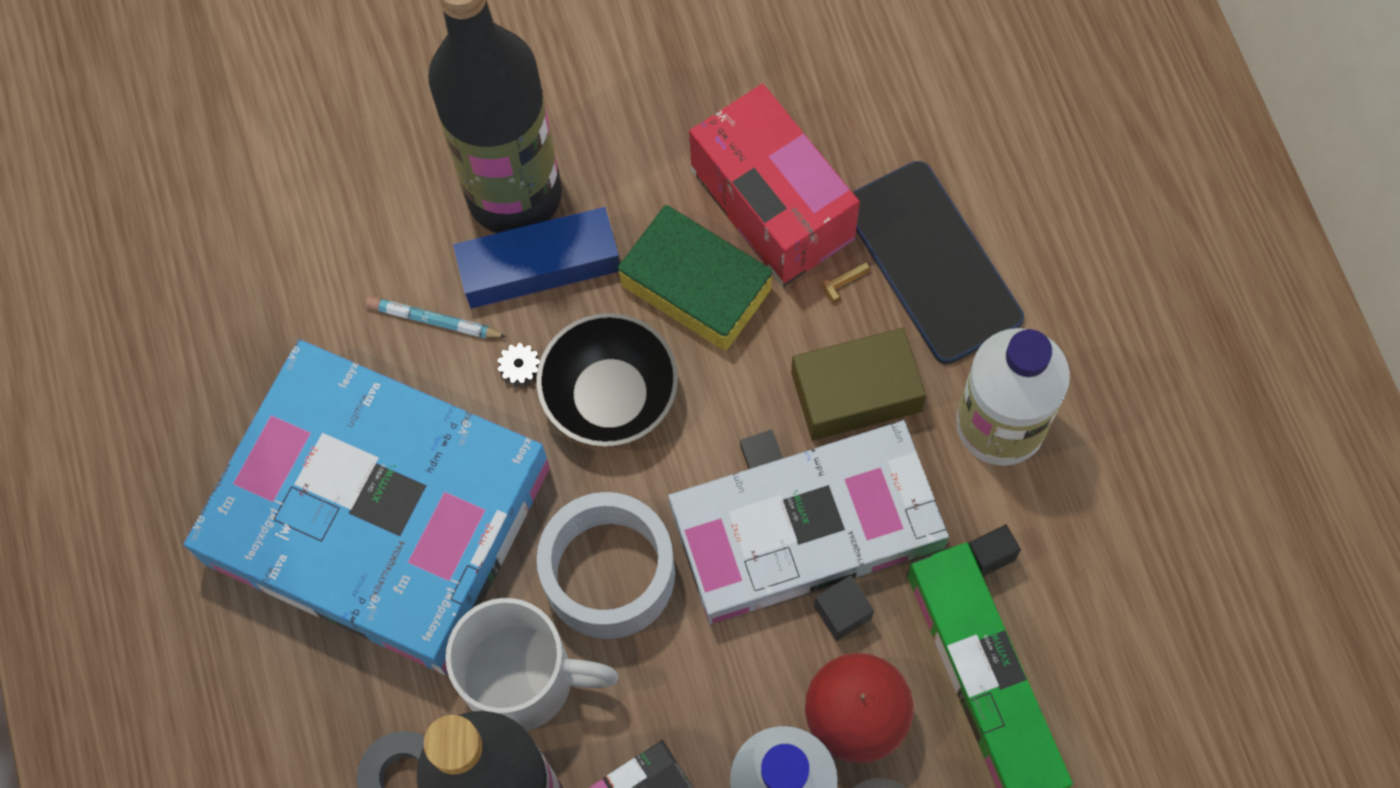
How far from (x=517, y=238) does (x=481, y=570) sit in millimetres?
265

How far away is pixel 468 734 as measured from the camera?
3.409ft

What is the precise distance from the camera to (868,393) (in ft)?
4.524

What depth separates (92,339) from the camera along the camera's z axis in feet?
4.753

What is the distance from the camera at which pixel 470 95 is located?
4.193 feet

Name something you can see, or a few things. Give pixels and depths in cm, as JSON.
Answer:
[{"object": "block", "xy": [994, 550], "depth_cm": 134.2}, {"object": "box", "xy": [369, 504], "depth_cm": 133.9}]

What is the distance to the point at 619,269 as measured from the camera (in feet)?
4.664

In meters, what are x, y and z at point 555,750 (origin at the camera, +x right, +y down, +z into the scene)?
(-0.102, 0.252, 1.335)

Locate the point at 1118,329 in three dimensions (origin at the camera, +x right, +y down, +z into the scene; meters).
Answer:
(0.317, -0.049, 1.433)

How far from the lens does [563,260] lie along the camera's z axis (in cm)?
142.8

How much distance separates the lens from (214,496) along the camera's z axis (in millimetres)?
1343

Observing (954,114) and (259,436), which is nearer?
(259,436)

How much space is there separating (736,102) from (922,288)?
20.0 cm

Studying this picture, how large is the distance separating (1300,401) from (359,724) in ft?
2.398

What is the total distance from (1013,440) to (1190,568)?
0.539ft

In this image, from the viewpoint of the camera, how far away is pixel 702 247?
142.5cm

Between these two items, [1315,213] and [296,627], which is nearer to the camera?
[296,627]
